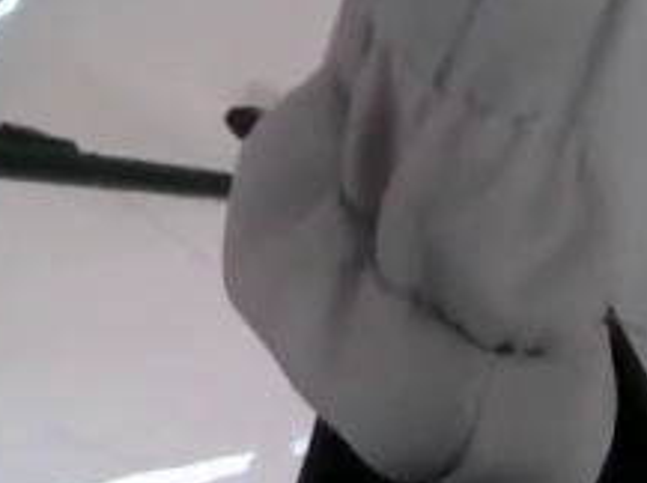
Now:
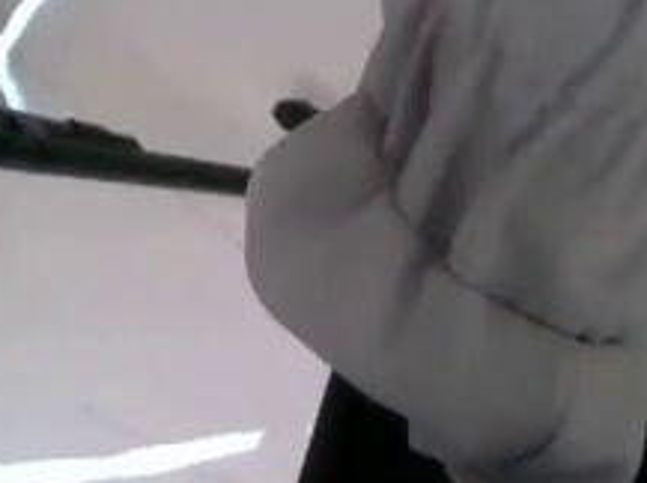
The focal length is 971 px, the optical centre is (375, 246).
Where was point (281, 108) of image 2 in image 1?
[233, 115]
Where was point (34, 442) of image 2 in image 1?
[7, 471]
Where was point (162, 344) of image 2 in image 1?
[130, 361]
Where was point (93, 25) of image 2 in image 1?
[43, 48]
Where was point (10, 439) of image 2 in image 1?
out of view
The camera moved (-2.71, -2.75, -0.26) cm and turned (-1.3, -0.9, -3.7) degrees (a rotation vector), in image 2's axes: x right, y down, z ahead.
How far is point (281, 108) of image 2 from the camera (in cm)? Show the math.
Match in image 1: (233, 115)
Lens distortion: small
Without the rotation = (233, 115) rotated by (1.3, 0.9, 3.7) degrees = (258, 84)
Shift in y = 84 - 108 = -24 px
Pixels from centre = 84 - 246 = -162 px
Depth = (focal length * move down - pixels from centre * move ahead) / shift = (971 * (-2.75) - (-162) * (-0.26)) / (-24) = (-2670.25 - 42.12) / (-24) = -2712.37 / (-24) = 113.0 cm
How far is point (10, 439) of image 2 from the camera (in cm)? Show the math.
Match in image 1: out of view, so can't triangulate
Estimated depth: about 135.5 cm
